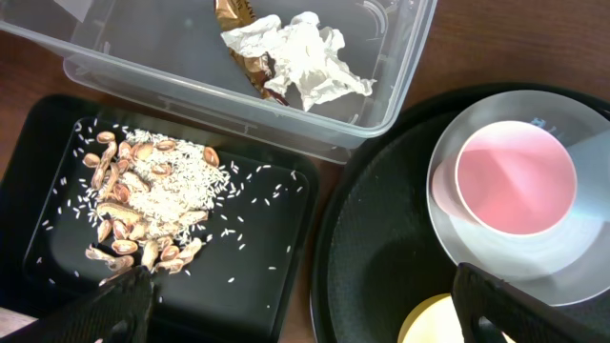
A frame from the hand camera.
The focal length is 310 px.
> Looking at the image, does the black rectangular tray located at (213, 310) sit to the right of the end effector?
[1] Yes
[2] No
2
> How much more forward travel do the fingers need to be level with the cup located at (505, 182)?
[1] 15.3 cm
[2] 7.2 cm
1
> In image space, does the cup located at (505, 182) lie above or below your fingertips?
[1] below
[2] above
2
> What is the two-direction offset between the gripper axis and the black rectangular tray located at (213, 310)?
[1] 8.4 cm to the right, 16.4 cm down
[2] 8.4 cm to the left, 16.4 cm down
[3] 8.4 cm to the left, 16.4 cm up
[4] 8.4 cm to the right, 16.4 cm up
2
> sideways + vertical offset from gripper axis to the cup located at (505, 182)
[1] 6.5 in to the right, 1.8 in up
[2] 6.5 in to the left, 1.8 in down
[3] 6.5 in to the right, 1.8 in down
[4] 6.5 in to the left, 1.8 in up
3
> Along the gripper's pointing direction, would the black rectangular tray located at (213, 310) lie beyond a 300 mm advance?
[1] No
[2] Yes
1
